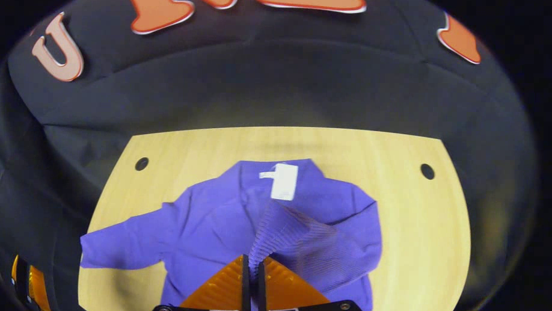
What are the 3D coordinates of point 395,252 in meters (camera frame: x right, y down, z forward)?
(0.264, 0.212, 0.300)

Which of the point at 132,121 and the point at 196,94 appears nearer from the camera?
the point at 196,94

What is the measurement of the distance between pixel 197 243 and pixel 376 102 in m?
0.524

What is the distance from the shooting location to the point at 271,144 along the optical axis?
525 mm

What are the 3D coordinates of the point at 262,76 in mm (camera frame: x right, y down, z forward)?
(-21, -180, 361)

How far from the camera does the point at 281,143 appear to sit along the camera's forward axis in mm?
524

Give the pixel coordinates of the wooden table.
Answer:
[420,228]

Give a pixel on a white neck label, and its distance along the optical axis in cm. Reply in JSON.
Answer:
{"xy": [283, 181], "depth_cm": 42.8}

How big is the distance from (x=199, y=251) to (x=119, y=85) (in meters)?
0.476

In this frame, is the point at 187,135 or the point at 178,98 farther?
the point at 187,135

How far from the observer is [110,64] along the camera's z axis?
259 mm

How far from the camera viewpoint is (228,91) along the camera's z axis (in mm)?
403

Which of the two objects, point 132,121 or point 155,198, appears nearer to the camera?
point 155,198

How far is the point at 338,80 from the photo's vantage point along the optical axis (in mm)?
356

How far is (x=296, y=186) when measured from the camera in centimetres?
41.9

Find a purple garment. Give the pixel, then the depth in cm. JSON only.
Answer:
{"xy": [216, 222], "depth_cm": 35.3}

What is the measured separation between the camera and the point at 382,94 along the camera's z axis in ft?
1.228

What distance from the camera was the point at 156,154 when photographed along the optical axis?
528 mm

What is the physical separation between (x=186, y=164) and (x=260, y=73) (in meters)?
0.332

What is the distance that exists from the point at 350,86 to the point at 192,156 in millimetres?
450
